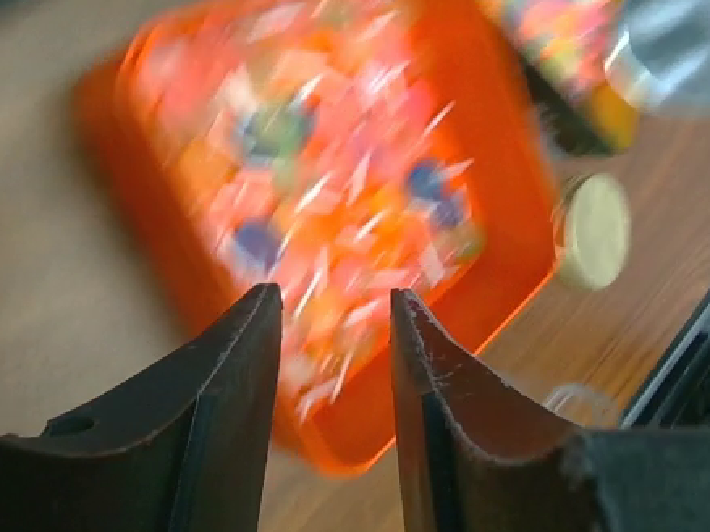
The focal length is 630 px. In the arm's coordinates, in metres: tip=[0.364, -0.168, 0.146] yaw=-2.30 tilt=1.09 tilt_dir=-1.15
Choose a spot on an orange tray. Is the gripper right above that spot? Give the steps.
Orange tray: at (346, 432)
Going straight down, the gripper lands at: (139, 279)
Gap right in the picture ≈ 0.083 m
Gap up in the picture ≈ -0.067 m
Picture right, in the arm's axes = (cos(yaw), sin(yaw)) = (cos(-2.30), sin(-2.30)) = (-0.666, -0.746)
Picture up, in the arm's axes = (-sin(yaw), cos(yaw)) = (0.746, -0.666)
Move = gap right × picture right + gap up × picture up = 0.083 × (-0.666, -0.746) + (-0.067) × (0.746, -0.666) = (-0.105, -0.017) m
Goal = tip + move = (0.364, -0.168) + (-0.105, -0.017) = (0.259, -0.185) m
Distance to move = √((-0.105)² + (-0.017)²) = 0.106 m
Lined up (within 0.02 m)? 0.106 ≥ 0.02, so no
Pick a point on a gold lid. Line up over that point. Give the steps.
Gold lid: at (597, 220)
Going straight down, the gripper lands at: (139, 279)
Gap right in the picture ≈ 0.325 m
Gap up in the picture ≈ 0.036 m
Picture right, in the arm's axes = (cos(yaw), sin(yaw)) = (cos(-2.30), sin(-2.30)) = (-0.666, -0.746)
Picture up, in the arm's axes = (-sin(yaw), cos(yaw)) = (0.746, -0.666)
Move = gap right × picture right + gap up × picture up = 0.325 × (-0.666, -0.746) + 0.036 × (0.746, -0.666) = (-0.190, -0.266) m
Goal = tip + move = (0.364, -0.168) + (-0.190, -0.266) = (0.174, -0.434) m
Distance to move = √((-0.190)² + (-0.266)²) = 0.327 m
Lined up before moving (within 0.02 m)? 0.327 ≥ 0.02, so no
